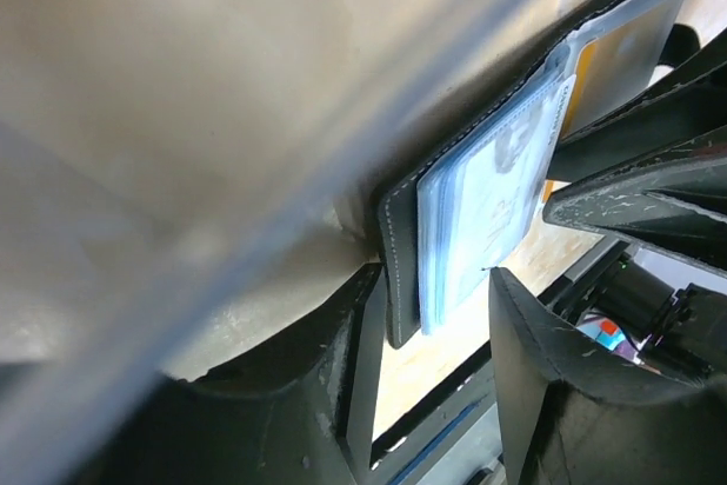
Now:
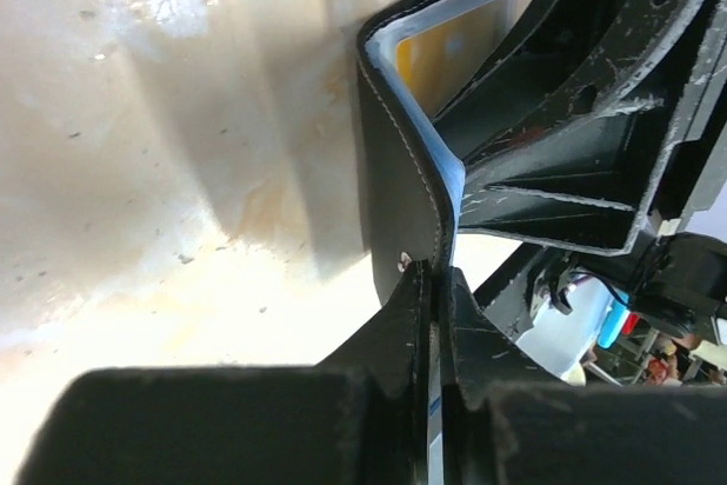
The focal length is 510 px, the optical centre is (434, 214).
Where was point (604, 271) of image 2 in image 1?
[620, 315]
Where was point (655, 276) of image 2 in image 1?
[674, 327]
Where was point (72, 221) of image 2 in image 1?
[314, 144]
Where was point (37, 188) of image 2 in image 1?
[309, 97]
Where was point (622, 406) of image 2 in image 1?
on the gripper
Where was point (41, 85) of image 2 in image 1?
out of view
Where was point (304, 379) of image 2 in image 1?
on the gripper
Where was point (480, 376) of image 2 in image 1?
on the gripper
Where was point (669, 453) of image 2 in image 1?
on the gripper
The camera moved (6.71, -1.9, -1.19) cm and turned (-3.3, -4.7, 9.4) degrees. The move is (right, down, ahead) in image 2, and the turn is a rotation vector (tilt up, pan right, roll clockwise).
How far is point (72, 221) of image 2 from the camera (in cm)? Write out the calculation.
In image 1: (314, 144)
Lens distortion: small
With the camera's turn undone = (314, 144) rotated by (3.3, 4.7, -9.4) degrees = (344, 132)
Shift in x = 344 − 72 = 272 px
Pixels from centre = 344 − 434 = -90 px
Depth = (focal length × move right − pixels from centre × move ahead) / shift = (510 × 6.71 − (-90) × (-1.19)) / 272 = (3422.1 − 107.1) / 272 = 3315 / 272 = 12.2 cm
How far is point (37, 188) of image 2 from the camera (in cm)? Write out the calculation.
In image 1: (309, 97)
Lens distortion: small
With the camera's turn undone = (309, 97) rotated by (3.3, 4.7, -9.4) degrees = (331, 87)
Shift in x = 331 − 37 = 294 px
Pixels from centre = 331 − 434 = -103 px
Depth = (focal length × move right − pixels from centre × move ahead) / shift = (510 × 6.71 − (-103) × (-1.19)) / 294 = (3422.1 − 122.57) / 294 = 3299.53 / 294 = 11.2 cm
